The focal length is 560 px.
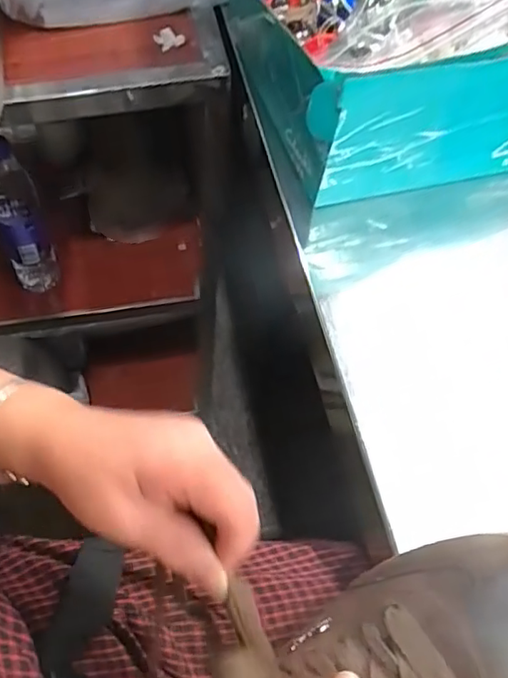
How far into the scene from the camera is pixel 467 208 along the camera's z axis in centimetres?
60.8

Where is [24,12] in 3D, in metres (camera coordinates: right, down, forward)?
(-0.250, -0.334, 0.663)

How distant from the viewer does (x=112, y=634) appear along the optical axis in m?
0.32

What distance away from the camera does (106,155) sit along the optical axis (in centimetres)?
96.1

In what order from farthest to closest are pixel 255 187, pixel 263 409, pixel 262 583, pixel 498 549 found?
pixel 263 409, pixel 255 187, pixel 262 583, pixel 498 549

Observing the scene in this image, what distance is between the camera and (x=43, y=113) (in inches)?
24.73

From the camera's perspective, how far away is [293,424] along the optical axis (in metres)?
1.36

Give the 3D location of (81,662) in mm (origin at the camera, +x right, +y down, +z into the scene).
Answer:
(-101, 192, 290)

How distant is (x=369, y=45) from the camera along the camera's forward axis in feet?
1.81

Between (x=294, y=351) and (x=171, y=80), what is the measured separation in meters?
0.73

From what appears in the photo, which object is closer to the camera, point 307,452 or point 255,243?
point 255,243

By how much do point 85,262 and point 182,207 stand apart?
223 mm

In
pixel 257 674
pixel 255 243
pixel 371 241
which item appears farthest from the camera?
pixel 255 243

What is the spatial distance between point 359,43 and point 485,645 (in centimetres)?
48.0

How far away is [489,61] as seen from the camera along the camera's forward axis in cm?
48.4

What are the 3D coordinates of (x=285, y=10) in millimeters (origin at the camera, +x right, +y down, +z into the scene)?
(19, -277, 590)

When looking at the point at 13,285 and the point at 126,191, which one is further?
the point at 126,191

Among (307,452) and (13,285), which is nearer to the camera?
(13,285)

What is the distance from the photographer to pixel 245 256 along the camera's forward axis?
1.15 meters

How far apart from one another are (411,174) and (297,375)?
0.80 m

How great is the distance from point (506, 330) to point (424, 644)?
0.36 metres

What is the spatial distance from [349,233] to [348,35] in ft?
0.51

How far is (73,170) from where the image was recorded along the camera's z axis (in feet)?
3.24
